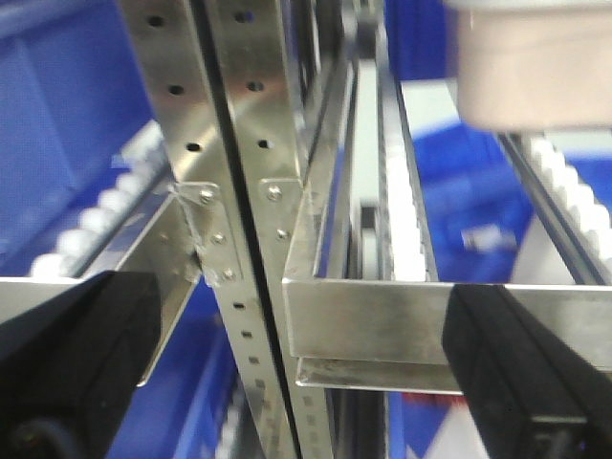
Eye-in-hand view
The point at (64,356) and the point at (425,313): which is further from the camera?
It's the point at (425,313).
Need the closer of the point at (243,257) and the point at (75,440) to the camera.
the point at (75,440)
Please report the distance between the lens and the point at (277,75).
I'd say 32.7 centimetres.
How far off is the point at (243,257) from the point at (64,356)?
roughly 36.4 centimetres
